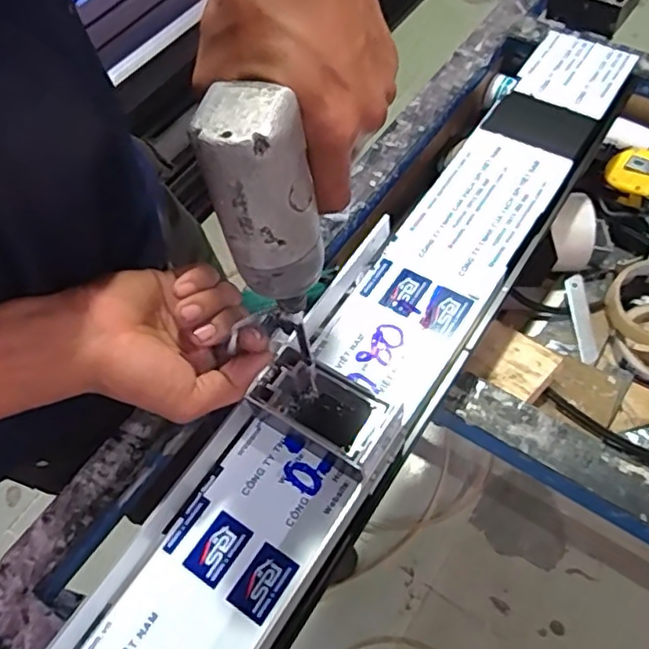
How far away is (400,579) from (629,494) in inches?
31.59

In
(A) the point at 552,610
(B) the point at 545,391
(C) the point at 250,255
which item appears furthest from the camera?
(A) the point at 552,610

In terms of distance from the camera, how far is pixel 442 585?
1.161 metres

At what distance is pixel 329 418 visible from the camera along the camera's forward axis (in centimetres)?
47.1

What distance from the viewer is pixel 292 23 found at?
0.264 m

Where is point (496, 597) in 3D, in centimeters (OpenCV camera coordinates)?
(32.4, 51.3, 114.1)

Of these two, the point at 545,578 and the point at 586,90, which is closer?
the point at 586,90

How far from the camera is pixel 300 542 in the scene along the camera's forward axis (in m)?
0.422

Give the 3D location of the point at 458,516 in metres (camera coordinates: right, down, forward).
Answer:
(0.270, 0.385, 1.218)

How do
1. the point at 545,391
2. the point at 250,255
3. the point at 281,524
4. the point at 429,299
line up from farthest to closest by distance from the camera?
the point at 545,391
the point at 429,299
the point at 281,524
the point at 250,255

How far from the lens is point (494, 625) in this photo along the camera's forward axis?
111.8 cm

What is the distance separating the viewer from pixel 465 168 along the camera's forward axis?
581 mm

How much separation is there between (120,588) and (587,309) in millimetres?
504

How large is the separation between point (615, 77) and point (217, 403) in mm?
537

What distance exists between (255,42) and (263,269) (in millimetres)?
104

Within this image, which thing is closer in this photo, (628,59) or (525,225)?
(525,225)

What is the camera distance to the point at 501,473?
1.258m

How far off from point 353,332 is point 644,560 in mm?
984

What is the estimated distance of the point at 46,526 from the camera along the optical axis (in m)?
0.504

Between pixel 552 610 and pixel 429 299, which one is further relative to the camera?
pixel 552 610

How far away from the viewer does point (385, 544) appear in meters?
1.212

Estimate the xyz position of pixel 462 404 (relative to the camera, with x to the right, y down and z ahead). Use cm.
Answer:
(11.8, 6.9, 51.8)

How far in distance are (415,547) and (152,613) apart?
0.877m
